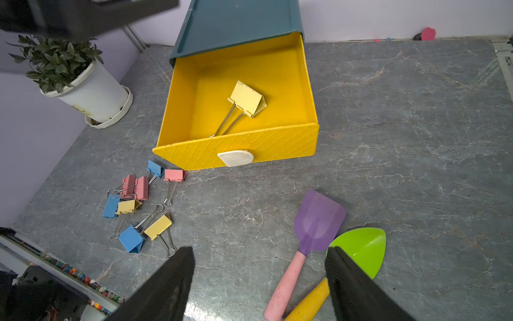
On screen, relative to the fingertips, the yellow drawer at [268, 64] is higher.
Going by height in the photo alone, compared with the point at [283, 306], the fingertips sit higher.
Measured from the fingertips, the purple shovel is 25.4 cm away.
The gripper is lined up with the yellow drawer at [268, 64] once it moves 1.5 cm to the right and 8.2 cm up.
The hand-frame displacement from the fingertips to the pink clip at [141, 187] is 27.4 cm to the left, 16.1 cm down and 28.0 cm forward.
